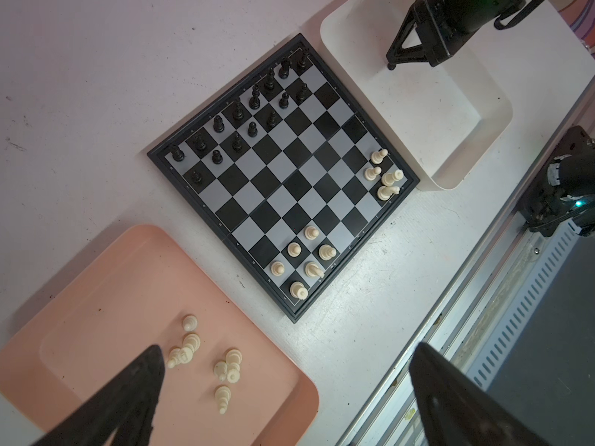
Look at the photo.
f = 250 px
**Question:** On which side should I place a label so it stays clear of the pink tray seen at 123,305, left or right?
**Answer:** Right

**Question:** If I rotate the picture 90 degrees clockwise, is the gripper below or above the black pawn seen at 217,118?
**Answer:** Below

**Question:** Sideways bump of the black pawn with the gripper: leading edge is right or left, camera view?
**Answer:** Left

